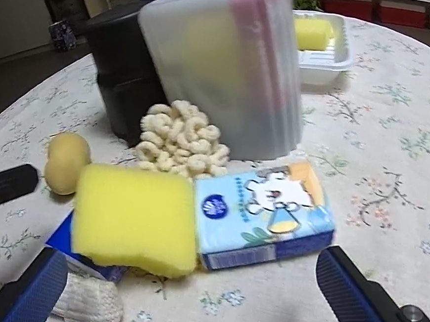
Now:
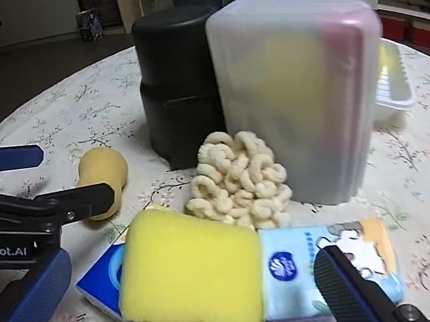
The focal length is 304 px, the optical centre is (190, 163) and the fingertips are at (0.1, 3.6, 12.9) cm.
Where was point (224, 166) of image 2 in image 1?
[164, 131]
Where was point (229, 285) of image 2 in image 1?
[163, 221]
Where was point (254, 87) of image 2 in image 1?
[182, 62]
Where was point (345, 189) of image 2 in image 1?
[280, 144]
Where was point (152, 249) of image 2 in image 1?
[93, 196]
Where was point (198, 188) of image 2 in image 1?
[144, 153]
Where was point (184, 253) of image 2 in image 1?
[121, 196]
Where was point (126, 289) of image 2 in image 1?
[74, 235]
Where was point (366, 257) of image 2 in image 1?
[292, 193]
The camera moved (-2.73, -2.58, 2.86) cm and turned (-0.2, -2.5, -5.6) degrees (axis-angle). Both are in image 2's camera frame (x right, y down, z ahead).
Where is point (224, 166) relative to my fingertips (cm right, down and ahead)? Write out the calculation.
Match in image 1: (164, 131)
Lens distortion: small
With the camera's turn undone = (164, 131) rotated by (0.2, 2.5, 5.6) degrees = (181, 128)
Parallax in x = 181 - 224 = -43 px
Pixels from centre = 181 - 190 = -9 px
Depth = (focal length * move right - pixels from centre * move ahead) / parallax = (304 * (-2.73) - (-9) * 2.86) / (-43) = (-829.92 - (-25.74)) / (-43) = -804.18 / (-43) = 18.7 cm
Right of the camera = (x - centre x) * depth / focal length = (224 - 190) * 18.7 / 304 = 2.1 cm
Down from the camera = (y - centre y) * depth / focal length = (166 - 163) * 18.7 / 304 = 0.2 cm
Offset = (right, down, depth) - fingertips = (2.1, 0.2, 18.7) - (0.1, 3.6, 12.9) = (2.0, -3.4, 5.8) cm
Between the fingers? no
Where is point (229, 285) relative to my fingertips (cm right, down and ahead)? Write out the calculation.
Match in image 1: (163, 221)
Lens distortion: too large to triangulate
Depth by eye ~ 12.7 cm
Right of the camera ~ 1.8 cm
Down from the camera ~ 5.4 cm
Offset = (right, down, depth) - fingertips = (1.8, 5.4, 12.7) - (0.1, 3.6, 12.9) = (1.7, 1.8, -0.2) cm
Between the fingers? maybe
